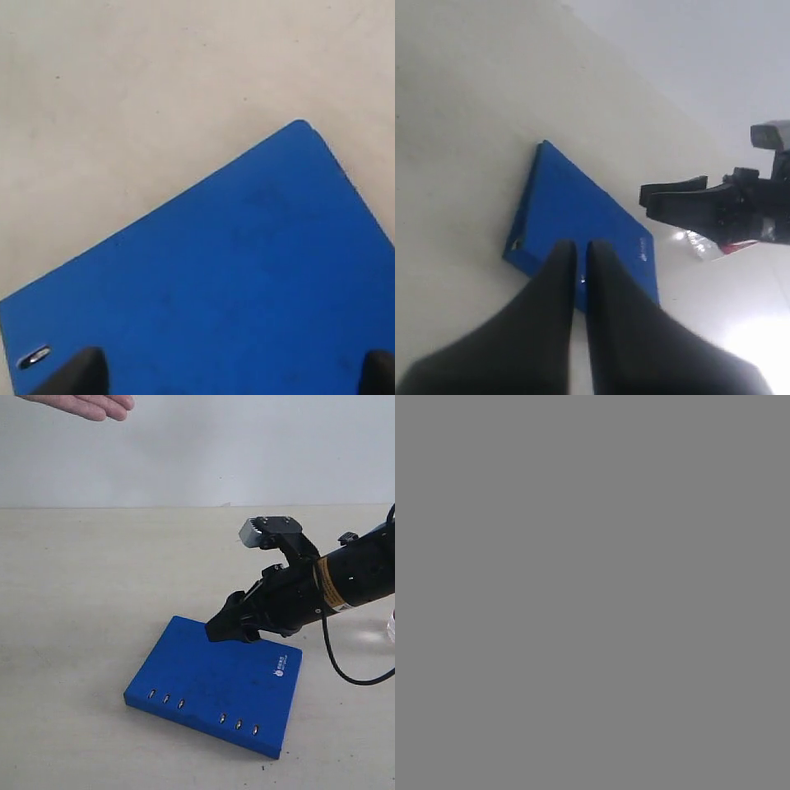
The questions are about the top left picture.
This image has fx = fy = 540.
In camera coordinates, the binder at x=250, y=308 has a depth of nineteen centimetres.
